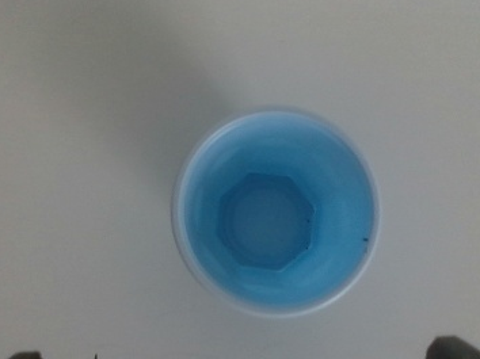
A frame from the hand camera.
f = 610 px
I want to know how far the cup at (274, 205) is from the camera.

28.3 centimetres

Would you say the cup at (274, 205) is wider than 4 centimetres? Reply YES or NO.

YES

